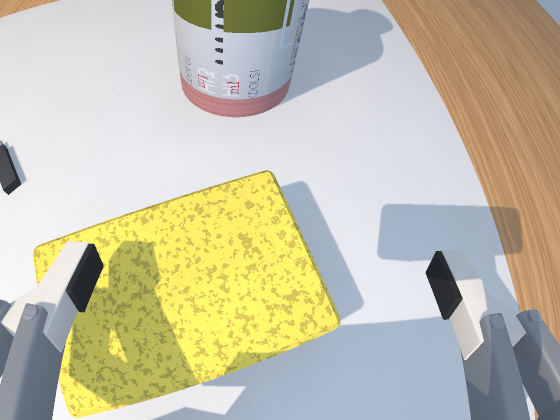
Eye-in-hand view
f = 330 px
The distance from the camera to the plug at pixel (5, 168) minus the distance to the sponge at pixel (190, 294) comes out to 0.035m.
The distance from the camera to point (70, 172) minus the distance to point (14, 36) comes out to -0.045m.
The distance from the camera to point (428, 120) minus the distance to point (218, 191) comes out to 0.081m.
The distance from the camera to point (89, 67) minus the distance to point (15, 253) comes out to 0.058m.
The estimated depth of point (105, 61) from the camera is 0.192m.
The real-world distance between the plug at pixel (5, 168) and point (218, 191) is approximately 0.135m.
